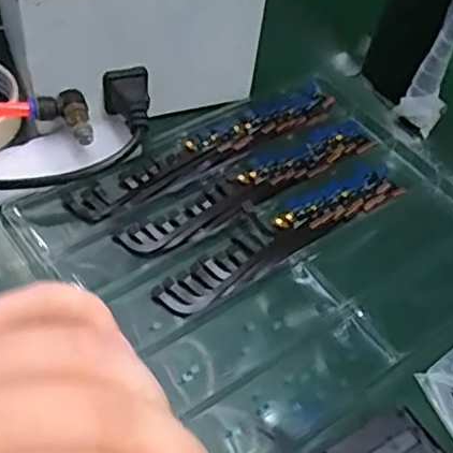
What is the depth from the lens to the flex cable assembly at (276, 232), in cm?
40.0
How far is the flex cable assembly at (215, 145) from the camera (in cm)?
44.0
